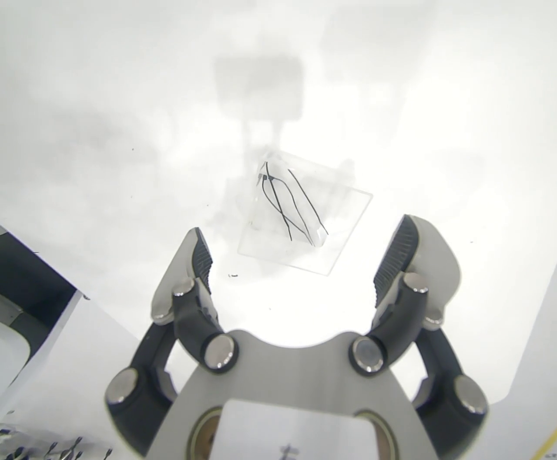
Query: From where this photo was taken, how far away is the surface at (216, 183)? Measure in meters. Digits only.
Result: 0.190
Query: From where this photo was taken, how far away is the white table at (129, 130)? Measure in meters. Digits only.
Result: 0.167
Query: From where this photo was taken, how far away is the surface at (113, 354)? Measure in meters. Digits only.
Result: 1.632
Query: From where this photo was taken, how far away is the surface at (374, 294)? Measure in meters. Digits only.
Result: 0.262
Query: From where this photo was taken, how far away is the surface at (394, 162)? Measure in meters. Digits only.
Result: 0.182
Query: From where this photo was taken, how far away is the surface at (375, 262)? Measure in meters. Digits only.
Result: 0.237
